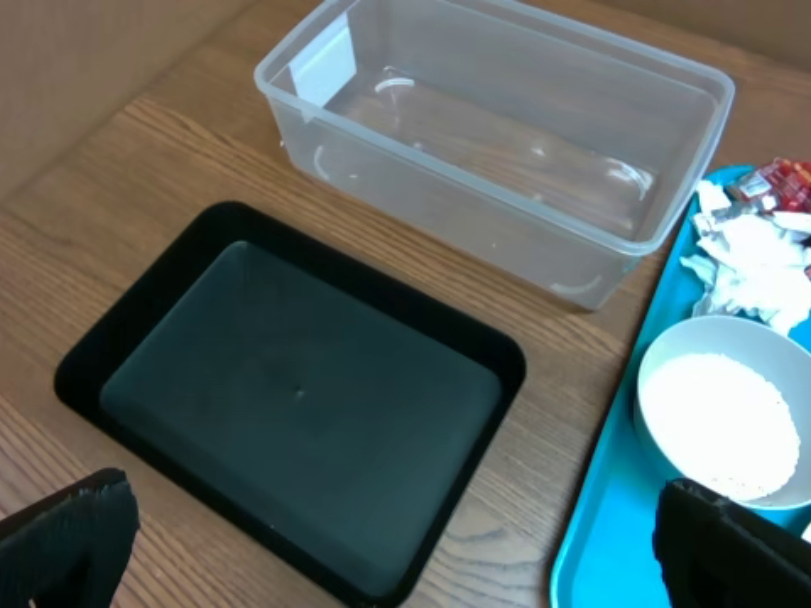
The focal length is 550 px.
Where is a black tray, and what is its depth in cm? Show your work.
Location: (306, 389)
Edge pixels: (115, 304), (463, 488)
Size in pixels = √((463 - 115)² + (488 - 304)²) = 394 px
True size ≈ 27.2 cm
Depth = focal length · true size / size in pixels = 550 · 27.2 / 394 = 38.0 cm
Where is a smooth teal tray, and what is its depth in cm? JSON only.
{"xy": [607, 575], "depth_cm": 32.5}
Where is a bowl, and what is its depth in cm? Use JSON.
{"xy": [730, 336], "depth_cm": 36.0}
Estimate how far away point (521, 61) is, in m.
0.467
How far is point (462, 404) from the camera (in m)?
0.380
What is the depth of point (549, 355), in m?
0.398
